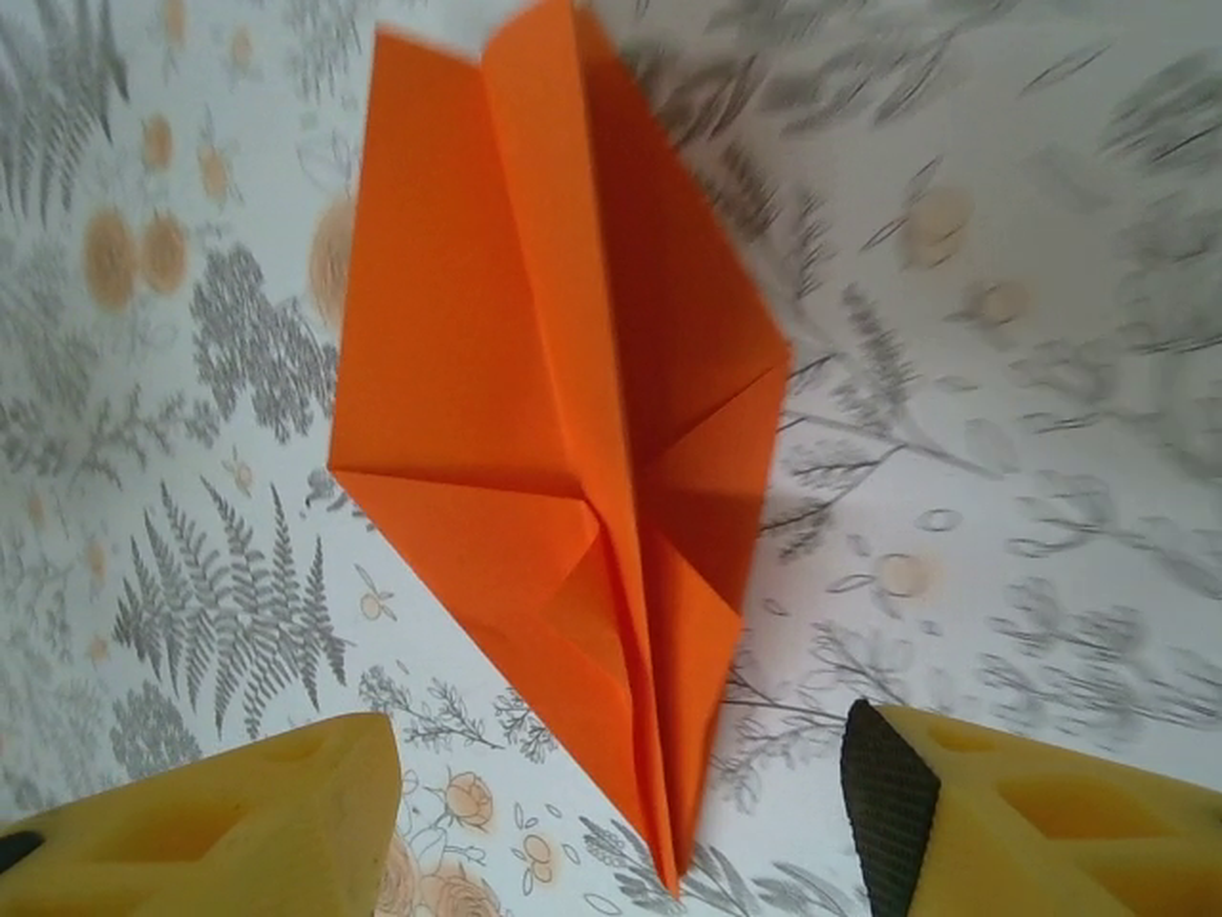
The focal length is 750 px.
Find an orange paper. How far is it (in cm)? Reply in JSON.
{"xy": [566, 358], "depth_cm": 16.0}
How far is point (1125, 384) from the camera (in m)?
0.126
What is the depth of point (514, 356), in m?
0.167
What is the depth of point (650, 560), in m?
0.154
